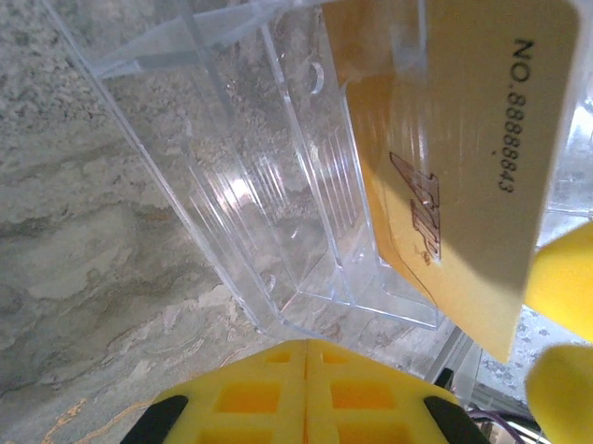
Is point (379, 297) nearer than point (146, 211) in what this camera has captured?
No

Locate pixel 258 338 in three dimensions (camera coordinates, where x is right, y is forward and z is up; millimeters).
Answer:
(-14, 133, -42)

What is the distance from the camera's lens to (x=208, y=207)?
0.330ft

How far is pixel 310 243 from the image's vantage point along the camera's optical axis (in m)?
0.142

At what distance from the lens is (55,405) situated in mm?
82

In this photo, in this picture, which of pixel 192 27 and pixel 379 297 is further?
pixel 379 297

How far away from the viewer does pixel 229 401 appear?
69 millimetres

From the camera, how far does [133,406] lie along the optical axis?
3.87 inches

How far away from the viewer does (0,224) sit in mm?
66

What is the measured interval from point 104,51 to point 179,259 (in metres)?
0.051

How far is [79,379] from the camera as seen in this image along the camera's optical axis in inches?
3.33

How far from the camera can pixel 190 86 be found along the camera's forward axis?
87mm

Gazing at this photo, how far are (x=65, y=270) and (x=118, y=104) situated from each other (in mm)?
36

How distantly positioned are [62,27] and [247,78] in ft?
0.146

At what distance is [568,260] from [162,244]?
93 mm

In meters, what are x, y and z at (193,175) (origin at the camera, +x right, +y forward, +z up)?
(-0.026, 0.094, 0.012)

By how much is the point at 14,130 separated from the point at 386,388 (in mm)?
81

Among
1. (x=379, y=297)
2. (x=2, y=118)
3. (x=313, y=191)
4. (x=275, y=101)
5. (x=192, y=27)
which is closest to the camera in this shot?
(x=2, y=118)

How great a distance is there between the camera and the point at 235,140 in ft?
0.333

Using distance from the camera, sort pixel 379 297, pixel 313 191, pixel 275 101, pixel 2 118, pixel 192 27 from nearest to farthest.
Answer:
pixel 2 118
pixel 192 27
pixel 275 101
pixel 313 191
pixel 379 297

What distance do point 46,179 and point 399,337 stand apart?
0.805 feet

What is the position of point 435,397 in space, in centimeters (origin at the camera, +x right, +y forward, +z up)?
(2.4, 6.2, -3.0)
